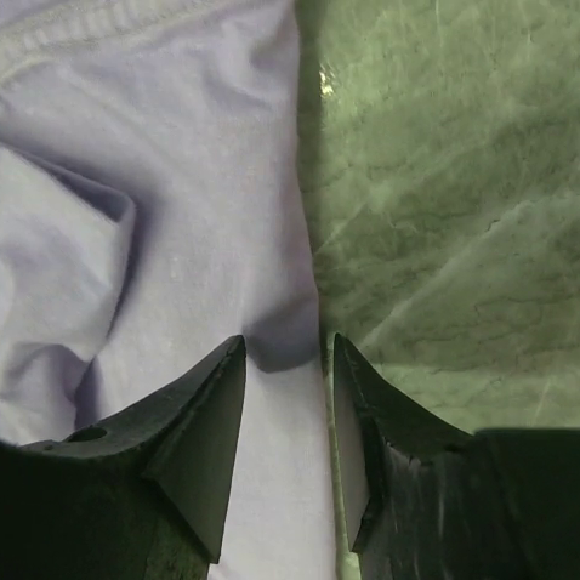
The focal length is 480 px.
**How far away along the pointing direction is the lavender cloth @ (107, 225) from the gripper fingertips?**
2.0 centimeters

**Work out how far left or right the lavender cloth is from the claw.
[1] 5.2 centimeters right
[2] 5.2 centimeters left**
[2] 5.2 centimeters left

